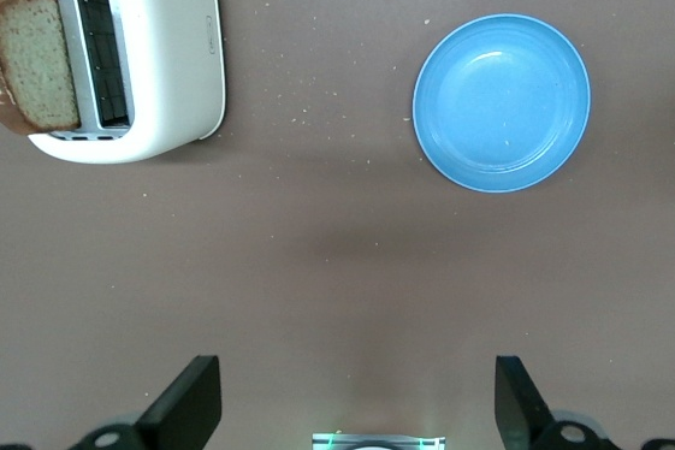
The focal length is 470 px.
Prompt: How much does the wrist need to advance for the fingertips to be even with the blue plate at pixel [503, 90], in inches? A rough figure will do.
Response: Roughly 15 in.

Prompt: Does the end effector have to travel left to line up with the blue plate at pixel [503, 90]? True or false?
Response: false

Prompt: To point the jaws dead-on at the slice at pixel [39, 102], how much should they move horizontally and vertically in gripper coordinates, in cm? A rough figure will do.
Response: The in-plane displacement from the gripper axis to the slice at pixel [39, 102] amounts to 26 cm to the left and 11 cm up.

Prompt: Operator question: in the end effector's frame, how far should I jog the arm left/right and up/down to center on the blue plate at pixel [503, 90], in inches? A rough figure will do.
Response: It's 6 in to the right and 6 in up.

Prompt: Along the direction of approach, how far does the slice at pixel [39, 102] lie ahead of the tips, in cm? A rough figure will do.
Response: 20 cm from the fingertips.

